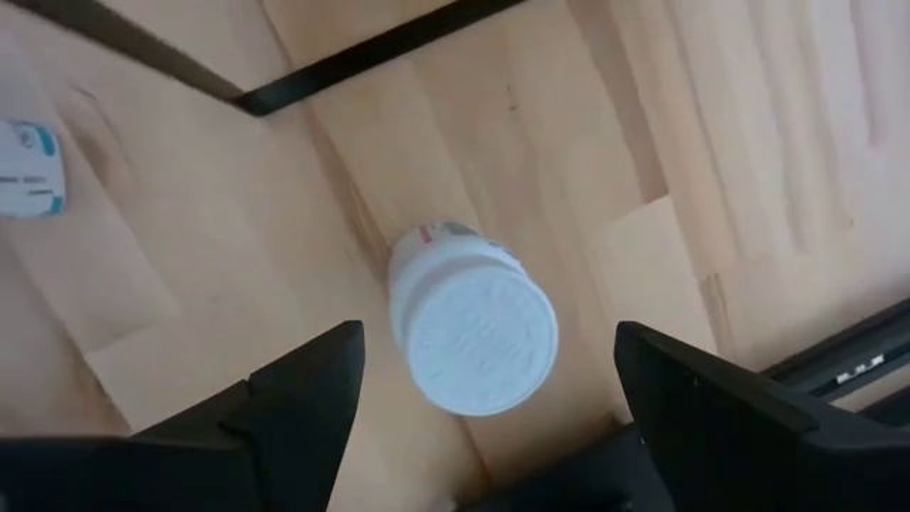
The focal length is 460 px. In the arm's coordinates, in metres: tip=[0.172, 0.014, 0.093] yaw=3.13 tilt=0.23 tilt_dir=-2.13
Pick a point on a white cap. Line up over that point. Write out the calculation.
White cap: pixel (481, 332)
Where the gripper would land: (493, 334)
Error right in the image: about -0.003 m
Error up in the image: about 0.000 m
Image right, in the arm's axes = (cos(yaw), sin(yaw)) = (cos(3.13), sin(3.13)) = (-1.000, 0.012)
Image up, in the arm's axes = (-sin(yaw), cos(yaw)) = (-0.012, -1.000)
Move = error right * image right + error up * image up = -0.003 * (-1.000, 0.012) + 0.000 * (-0.012, -1.000) = (0.003, 0.000) m
Target = tip + move = (0.172, 0.014) + (0.003, 0.000) = (0.175, 0.014) m
Distance to move = sqrt(0.003^2 + 0.000^2) = 0.003 m
Lined up before the move (within 0.02 m)? 0.003 < 0.02, so yes
